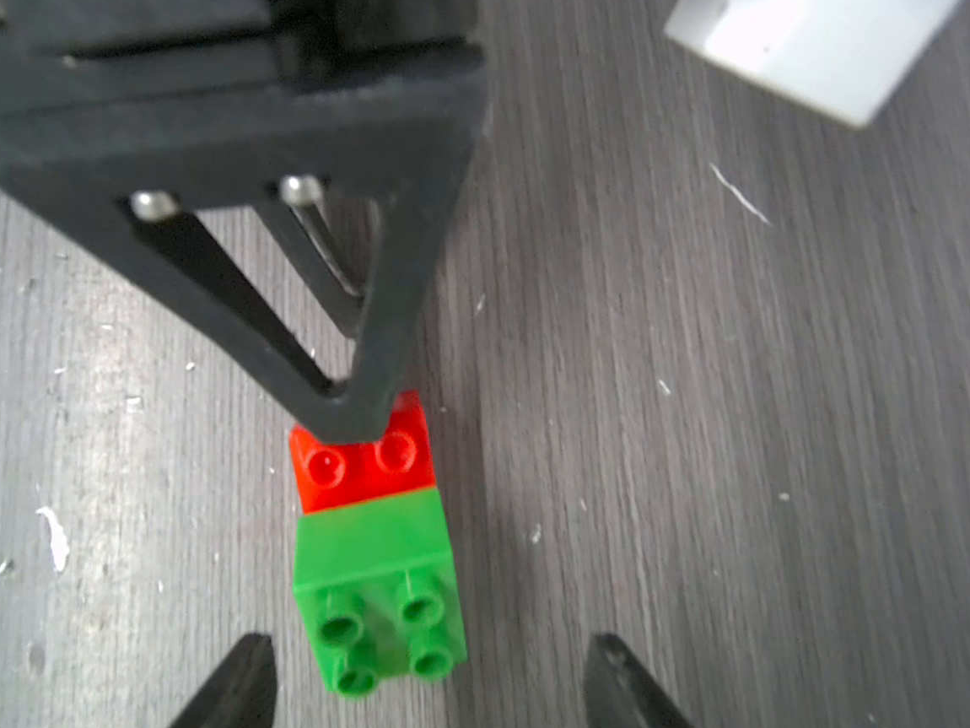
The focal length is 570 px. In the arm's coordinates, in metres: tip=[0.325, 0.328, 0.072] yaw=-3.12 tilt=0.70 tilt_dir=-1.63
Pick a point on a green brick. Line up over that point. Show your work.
Green brick: at (376, 582)
Spot straight below the gripper: (443, 632)
Gap right in the image ≈ -0.014 m
Gap up in the image ≈ 0.009 m
Image right, in the arm's axes = (cos(yaw), sin(yaw)) = (cos(-3.12), sin(-3.12)) = (-1.000, -0.022)
Image up, in the arm's axes = (-sin(yaw), cos(yaw)) = (0.022, -1.000)
Move = gap right × image right + gap up × image up = -0.014 × (-1.000, -0.022) + 0.009 × (0.022, -1.000) = (0.014, -0.009) m
Goal = tip + move = (0.325, 0.328) + (0.014, -0.009) = (0.339, 0.319) m
Distance to move = √(0.014² + (-0.009)²) = 0.017 m
Lined up to begin with (within 0.02 m)? 0.017 < 0.02, so yes
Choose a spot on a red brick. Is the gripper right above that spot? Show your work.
Red brick: at (361, 477)
Spot straight below the gripper: (443, 632)
Gap right in the image ≈ -0.018 m
Gap up in the image ≈ 0.027 m
Image right, in the arm's axes = (cos(yaw), sin(yaw)) = (cos(-3.12), sin(-3.12)) = (-1.000, -0.022)
Image up, in the arm's axes = (-sin(yaw), cos(yaw)) = (0.022, -1.000)
Move = gap right × image right + gap up × image up = -0.018 × (-1.000, -0.022) + 0.027 × (0.022, -1.000) = (0.019, -0.027) m
Goal = tip + move = (0.325, 0.328) + (0.019, -0.027) = (0.344, 0.301) m
Distance to move = √(0.019² + (-0.027)²) = 0.033 m
Lined up (within 0.02 m)? 0.033 ≥ 0.02, so no
